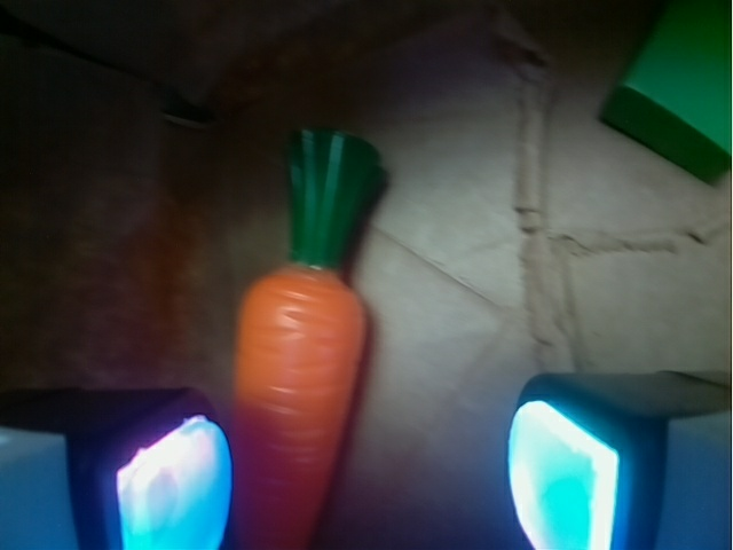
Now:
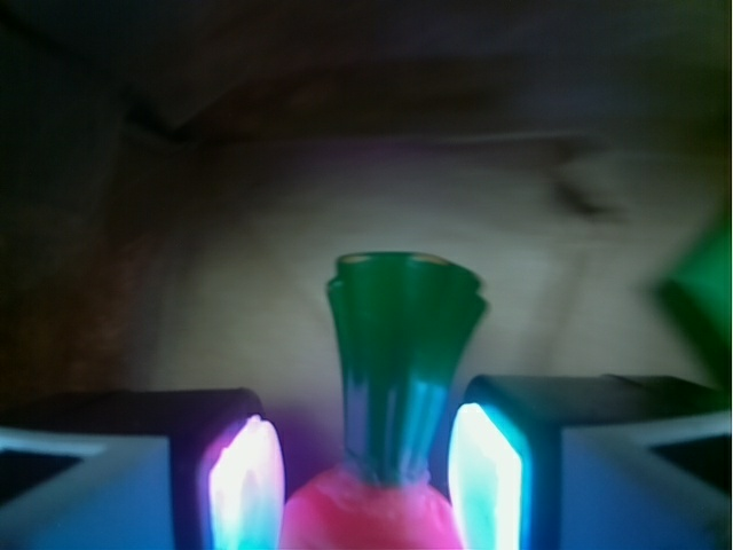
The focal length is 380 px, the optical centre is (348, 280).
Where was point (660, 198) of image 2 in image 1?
[585, 37]
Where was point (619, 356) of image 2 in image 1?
[586, 172]
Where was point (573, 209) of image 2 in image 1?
[513, 69]
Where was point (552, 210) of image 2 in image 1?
[496, 75]
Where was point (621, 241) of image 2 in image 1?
[561, 80]
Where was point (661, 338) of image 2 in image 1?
[619, 146]
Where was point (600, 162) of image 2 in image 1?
[526, 25]
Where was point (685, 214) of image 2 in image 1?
[611, 42]
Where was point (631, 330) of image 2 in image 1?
[590, 147]
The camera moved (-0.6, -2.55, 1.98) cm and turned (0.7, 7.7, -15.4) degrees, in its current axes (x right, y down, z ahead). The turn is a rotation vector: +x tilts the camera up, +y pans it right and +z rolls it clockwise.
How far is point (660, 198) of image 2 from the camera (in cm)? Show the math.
Same point in image 1: (585, 37)
Lens distortion: too large to triangulate
Depth by eye ≈ 7.5 cm
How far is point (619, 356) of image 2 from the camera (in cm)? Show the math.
Same point in image 1: (586, 172)
Lens distortion: too large to triangulate
Depth by eye ≈ 7.3 cm
